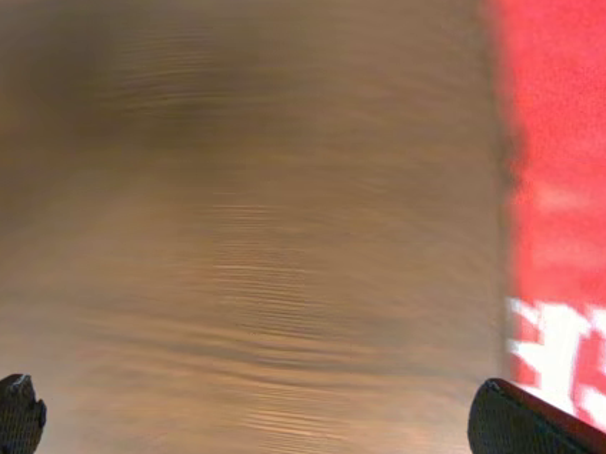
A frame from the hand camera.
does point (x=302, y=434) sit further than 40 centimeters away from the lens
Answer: no
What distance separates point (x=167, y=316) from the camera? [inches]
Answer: 11.4
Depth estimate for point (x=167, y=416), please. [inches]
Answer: 11.0
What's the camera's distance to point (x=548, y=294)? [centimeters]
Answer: 26.8
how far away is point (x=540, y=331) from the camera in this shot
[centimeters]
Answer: 26.5
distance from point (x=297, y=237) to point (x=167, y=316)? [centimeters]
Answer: 9.8
